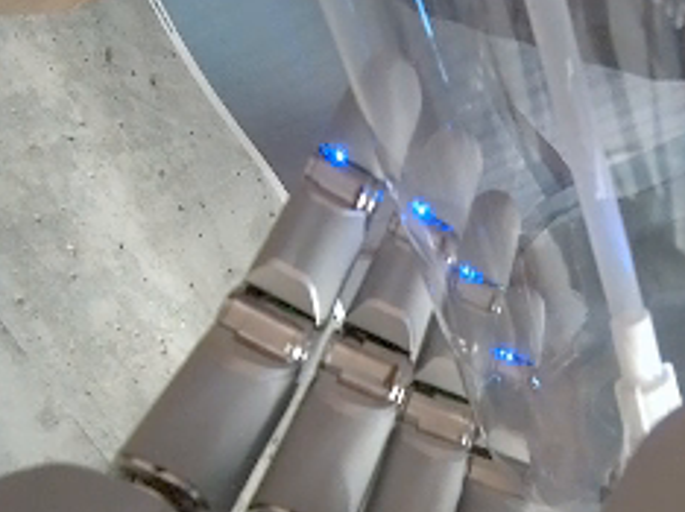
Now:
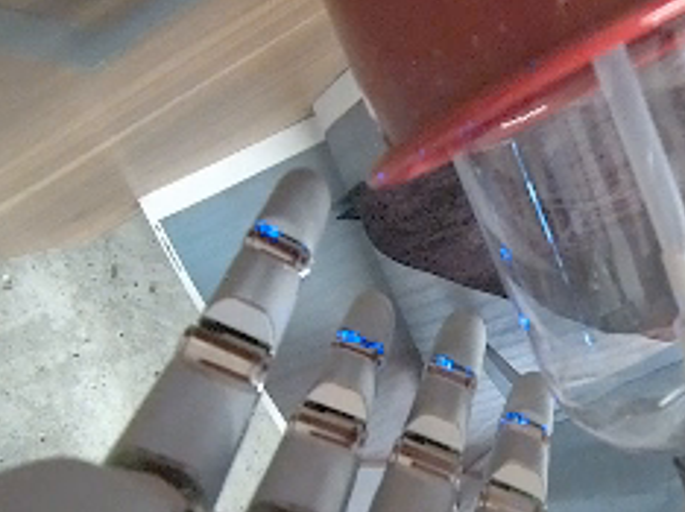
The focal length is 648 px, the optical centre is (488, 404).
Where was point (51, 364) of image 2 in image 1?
[43, 143]
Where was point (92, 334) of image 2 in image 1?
[87, 119]
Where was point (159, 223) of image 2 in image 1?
out of view
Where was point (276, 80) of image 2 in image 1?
out of view
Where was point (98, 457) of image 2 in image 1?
[101, 250]
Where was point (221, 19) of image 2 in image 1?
out of view
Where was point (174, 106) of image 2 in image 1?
out of view
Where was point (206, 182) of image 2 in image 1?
out of view
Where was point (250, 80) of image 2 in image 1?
out of view
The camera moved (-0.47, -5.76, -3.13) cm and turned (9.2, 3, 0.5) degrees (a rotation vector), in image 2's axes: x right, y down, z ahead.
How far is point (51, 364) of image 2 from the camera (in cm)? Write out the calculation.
Same point in image 1: (43, 143)
Lens distortion: small, but non-square pixels can throw off triangulation
Depth by eye ≈ 44.1 cm
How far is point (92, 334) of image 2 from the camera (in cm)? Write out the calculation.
Same point in image 1: (87, 119)
Lens distortion: small, but non-square pixels can throw off triangulation
Depth by eye ≈ 48.4 cm
